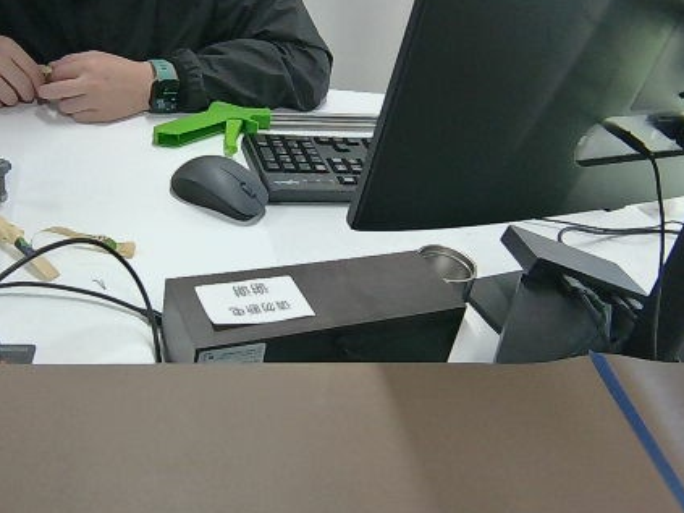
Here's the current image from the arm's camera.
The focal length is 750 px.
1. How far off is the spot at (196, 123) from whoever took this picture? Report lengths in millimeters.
That's 892 mm.
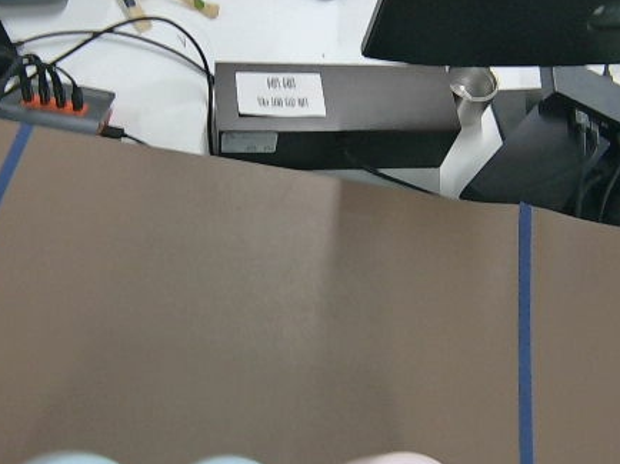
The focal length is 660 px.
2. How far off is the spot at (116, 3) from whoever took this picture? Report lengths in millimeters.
That's 712 mm.
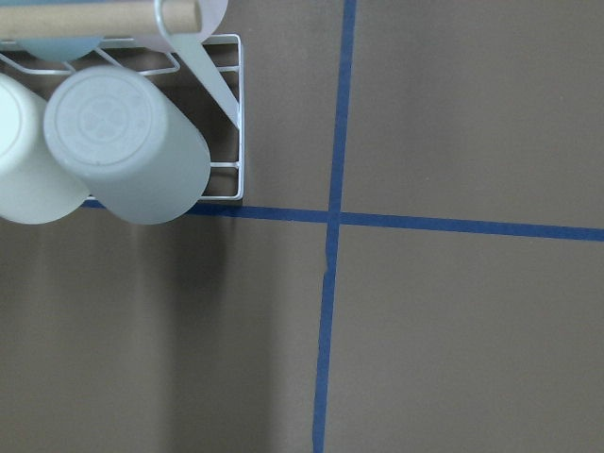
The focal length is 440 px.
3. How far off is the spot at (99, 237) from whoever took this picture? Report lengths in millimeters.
That's 361 mm.
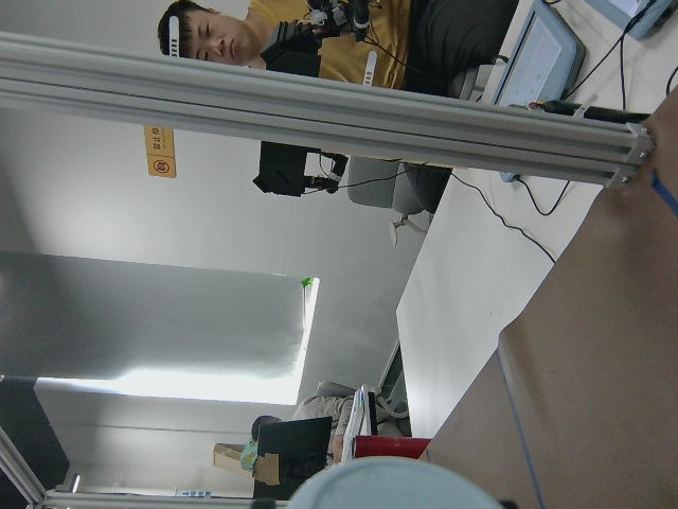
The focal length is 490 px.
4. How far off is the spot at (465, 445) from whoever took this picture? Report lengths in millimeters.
That's 841 mm.
